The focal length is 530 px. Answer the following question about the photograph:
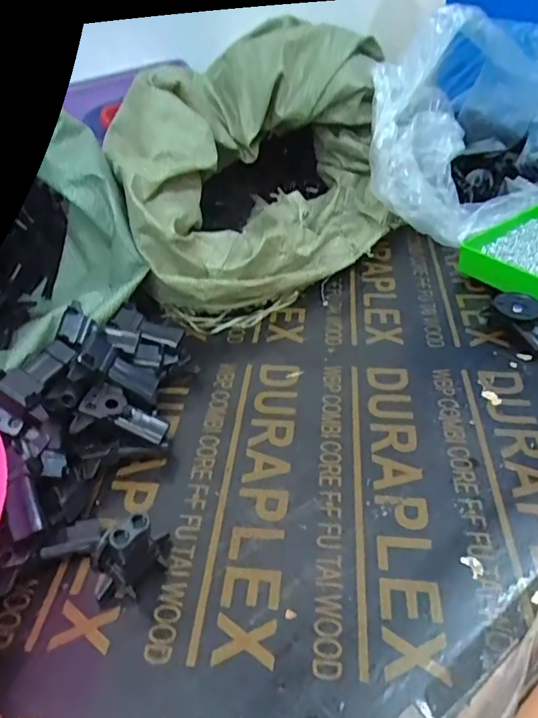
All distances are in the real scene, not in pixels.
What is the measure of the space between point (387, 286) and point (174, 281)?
23.7 centimetres

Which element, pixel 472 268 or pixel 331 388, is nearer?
pixel 331 388

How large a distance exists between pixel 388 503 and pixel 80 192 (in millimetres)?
386

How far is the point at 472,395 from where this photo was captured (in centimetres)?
45.2

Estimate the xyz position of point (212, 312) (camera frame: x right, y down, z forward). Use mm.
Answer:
(-59, -49, 559)

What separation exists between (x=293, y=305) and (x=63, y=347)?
0.252 meters

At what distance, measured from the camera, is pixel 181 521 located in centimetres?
37.9

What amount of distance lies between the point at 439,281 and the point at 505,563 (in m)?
0.331

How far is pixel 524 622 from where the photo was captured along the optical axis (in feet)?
1.024

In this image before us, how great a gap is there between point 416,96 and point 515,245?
21.8cm

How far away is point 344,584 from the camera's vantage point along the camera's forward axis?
0.335 meters

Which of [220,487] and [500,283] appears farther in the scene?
[500,283]

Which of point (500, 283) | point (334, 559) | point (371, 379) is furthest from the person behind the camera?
point (500, 283)

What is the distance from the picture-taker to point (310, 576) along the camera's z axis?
34.2 cm

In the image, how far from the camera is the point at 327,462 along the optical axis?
1.349ft

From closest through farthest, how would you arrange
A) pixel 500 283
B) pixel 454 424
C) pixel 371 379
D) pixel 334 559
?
1. pixel 334 559
2. pixel 454 424
3. pixel 371 379
4. pixel 500 283

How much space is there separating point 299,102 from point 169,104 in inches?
7.06

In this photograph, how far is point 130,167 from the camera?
19.71 inches

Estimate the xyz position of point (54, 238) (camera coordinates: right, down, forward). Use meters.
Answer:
(-0.251, -0.141, 0.623)

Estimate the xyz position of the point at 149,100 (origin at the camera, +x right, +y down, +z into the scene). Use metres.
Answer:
(-0.124, -0.267, 0.550)

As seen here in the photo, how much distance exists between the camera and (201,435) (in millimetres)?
442

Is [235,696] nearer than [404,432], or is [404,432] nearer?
[235,696]

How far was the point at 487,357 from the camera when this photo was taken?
490 mm
